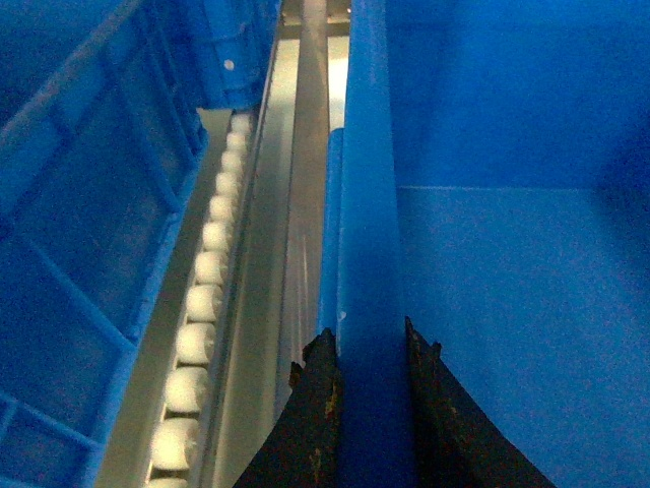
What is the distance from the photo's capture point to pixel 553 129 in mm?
282

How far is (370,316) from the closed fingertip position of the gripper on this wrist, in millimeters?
12

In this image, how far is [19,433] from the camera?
19.0cm

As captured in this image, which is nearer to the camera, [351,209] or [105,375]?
[351,209]

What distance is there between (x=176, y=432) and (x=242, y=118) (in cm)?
35.9

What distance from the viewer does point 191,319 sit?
33.4 cm

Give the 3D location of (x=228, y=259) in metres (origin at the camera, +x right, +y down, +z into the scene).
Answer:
(-0.098, 0.009, 0.374)

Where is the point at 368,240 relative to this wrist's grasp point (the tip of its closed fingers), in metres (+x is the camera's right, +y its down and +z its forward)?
(0.000, -0.025, 0.003)

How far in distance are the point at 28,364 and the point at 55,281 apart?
4.3 centimetres

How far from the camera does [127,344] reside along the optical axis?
0.280 meters

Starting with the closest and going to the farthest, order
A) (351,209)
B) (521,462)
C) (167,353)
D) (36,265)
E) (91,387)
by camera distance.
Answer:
(521,462) < (351,209) < (36,265) < (91,387) < (167,353)

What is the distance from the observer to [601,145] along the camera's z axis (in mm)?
293

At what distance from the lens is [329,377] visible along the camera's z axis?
79 mm

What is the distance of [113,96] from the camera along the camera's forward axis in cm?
26.9

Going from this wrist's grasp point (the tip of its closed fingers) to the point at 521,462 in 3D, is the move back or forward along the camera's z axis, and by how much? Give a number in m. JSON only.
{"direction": "back", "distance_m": 0.038}

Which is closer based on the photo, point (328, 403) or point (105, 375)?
point (328, 403)

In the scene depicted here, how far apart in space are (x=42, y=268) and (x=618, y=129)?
1.188ft

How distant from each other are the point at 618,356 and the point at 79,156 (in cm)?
35.0

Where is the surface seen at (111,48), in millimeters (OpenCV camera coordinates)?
(-145, -132, 265)

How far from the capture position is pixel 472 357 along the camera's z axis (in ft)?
0.809

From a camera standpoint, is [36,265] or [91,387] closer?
[36,265]

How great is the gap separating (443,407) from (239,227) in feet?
1.138

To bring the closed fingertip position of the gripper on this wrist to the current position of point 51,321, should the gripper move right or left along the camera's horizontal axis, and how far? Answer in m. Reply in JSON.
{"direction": "left", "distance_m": 0.156}

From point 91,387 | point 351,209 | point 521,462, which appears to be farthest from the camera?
point 91,387

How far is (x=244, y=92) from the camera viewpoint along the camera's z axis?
0.477 m

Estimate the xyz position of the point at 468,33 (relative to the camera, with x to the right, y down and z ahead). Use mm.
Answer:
(75, -122, 228)

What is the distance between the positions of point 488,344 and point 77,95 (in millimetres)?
283
